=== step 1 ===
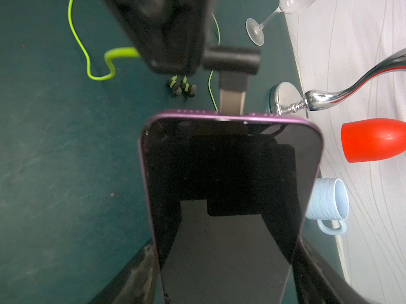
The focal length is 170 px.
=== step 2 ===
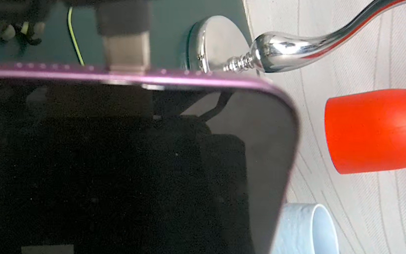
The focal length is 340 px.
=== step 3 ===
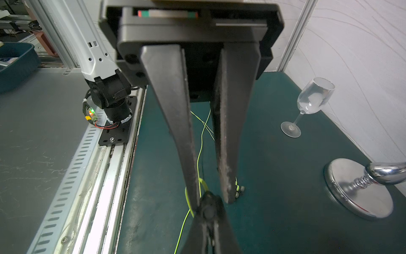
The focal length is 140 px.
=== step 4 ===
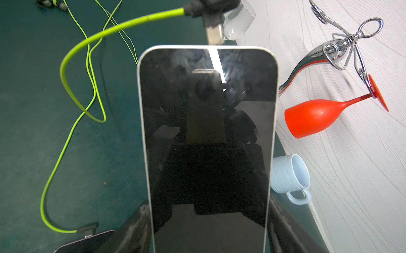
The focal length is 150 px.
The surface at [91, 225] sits 0.212 meters from the camera.
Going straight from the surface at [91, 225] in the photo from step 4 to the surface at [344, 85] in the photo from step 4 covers 0.693 meters.
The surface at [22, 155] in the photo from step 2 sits 0.064 meters from the camera.
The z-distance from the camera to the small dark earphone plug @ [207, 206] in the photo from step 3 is 0.080 meters.
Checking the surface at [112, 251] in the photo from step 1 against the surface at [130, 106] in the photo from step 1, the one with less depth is the surface at [112, 251] in the photo from step 1.
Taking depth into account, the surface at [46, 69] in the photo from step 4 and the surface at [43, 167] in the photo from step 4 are 0.153 meters apart.
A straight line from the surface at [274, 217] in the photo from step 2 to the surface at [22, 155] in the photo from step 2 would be 0.061 meters long.
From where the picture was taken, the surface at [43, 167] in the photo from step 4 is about 0.208 meters away.
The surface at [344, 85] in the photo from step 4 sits 0.445 meters from the camera.
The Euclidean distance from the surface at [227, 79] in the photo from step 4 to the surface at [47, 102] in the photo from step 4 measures 0.299 meters.
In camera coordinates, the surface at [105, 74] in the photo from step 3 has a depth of 0.335 meters.
